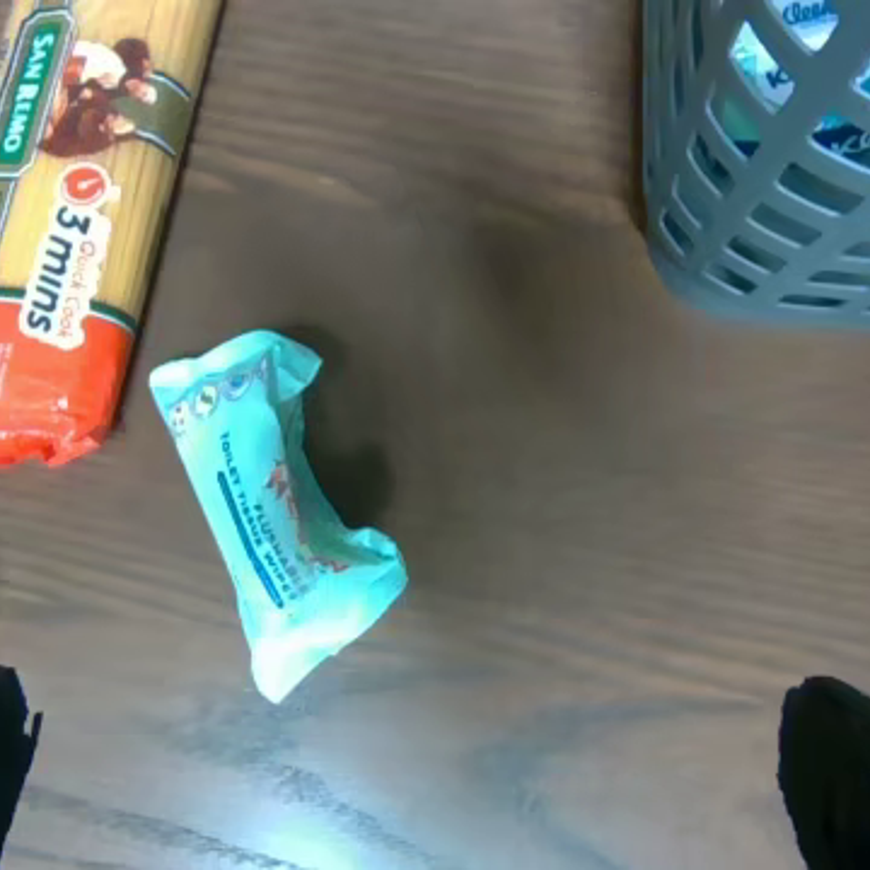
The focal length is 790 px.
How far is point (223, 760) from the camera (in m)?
0.28
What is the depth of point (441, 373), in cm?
31.8
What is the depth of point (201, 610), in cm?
29.7
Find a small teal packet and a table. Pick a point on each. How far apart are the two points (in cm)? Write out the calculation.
Small teal packet: at (279, 513), depth ≈ 24.7 cm
Table: at (409, 810), depth ≈ 28.0 cm
Gap in the image plane ≈ 11.7 cm
Depth gap = 28.0 − 24.7 = 3.3 cm
Distance = √(gap in the image plane² + depth gap²) = √(11.7² + 3.3²) = 12.2 cm
